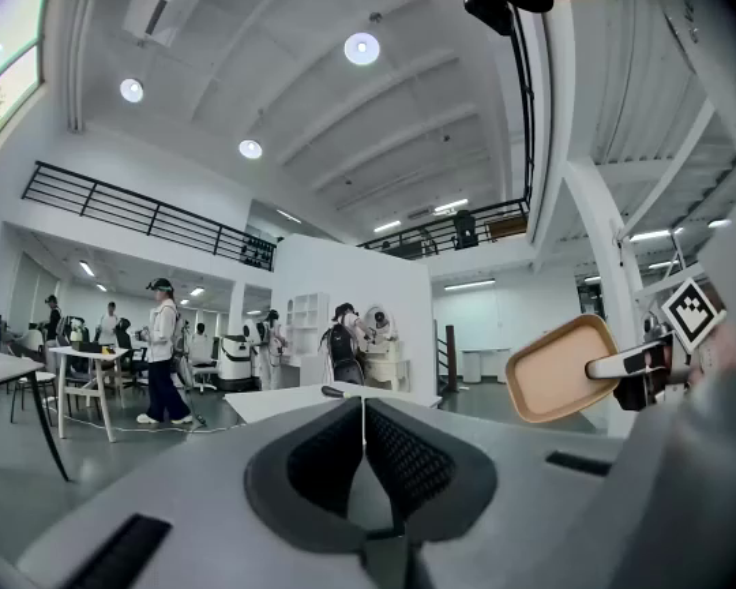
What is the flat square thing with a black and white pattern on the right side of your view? It is a printed visual marker, the kind cameras use for tracking.
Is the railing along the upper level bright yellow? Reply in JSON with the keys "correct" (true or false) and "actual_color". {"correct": false, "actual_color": "black"}
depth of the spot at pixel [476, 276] Around 4.62 m
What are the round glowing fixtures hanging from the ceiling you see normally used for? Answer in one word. Lighting
